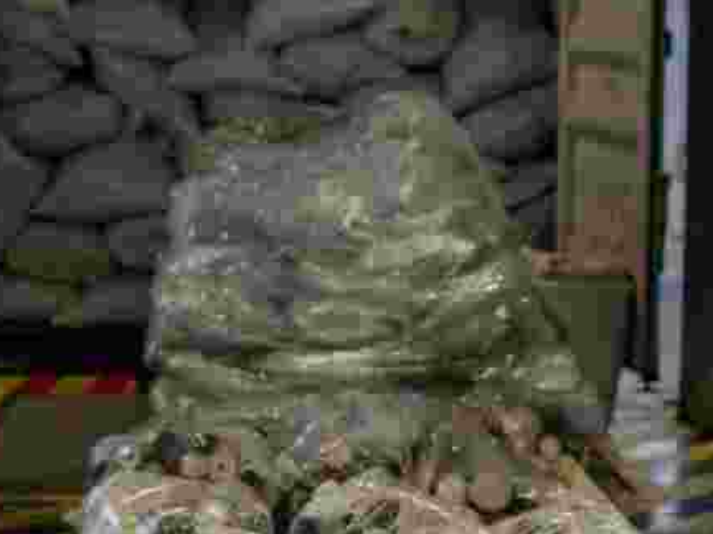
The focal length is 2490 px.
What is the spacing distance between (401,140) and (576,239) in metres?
2.54

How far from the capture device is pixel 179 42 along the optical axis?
10.6 m

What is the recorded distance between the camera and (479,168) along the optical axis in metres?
7.71

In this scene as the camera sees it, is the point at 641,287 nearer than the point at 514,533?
No

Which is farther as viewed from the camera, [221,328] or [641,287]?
[641,287]

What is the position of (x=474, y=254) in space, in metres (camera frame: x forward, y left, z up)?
(7.33, -0.35, 0.04)

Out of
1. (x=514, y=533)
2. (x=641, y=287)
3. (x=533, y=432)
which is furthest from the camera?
(x=641, y=287)

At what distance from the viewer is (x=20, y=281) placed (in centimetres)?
1060

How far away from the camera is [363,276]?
7214 mm

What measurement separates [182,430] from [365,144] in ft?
4.69

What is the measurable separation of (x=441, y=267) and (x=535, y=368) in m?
0.40

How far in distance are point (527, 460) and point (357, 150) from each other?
1291 millimetres

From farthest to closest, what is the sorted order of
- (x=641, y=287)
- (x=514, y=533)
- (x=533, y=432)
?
(x=641, y=287) → (x=533, y=432) → (x=514, y=533)

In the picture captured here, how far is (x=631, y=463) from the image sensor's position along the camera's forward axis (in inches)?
348

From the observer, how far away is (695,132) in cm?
934

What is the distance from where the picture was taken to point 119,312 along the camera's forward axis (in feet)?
34.6

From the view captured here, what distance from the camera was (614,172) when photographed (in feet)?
31.2

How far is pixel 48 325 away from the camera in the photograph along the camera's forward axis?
34.6 ft

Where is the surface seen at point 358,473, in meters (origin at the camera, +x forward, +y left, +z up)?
(6.48, -0.01, -0.54)

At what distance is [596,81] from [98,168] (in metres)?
2.21

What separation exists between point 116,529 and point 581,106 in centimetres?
465

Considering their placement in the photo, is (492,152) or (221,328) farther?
(492,152)

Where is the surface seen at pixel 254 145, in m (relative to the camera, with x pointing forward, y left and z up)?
(7.93, 0.32, 0.39)
